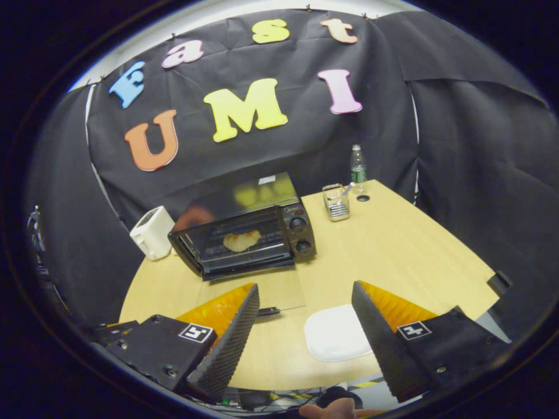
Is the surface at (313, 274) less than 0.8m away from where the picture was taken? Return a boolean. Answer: true
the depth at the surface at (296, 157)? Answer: about 0.864m
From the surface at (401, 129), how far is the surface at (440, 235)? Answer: about 0.777m
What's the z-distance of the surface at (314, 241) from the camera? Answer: about 0.456m
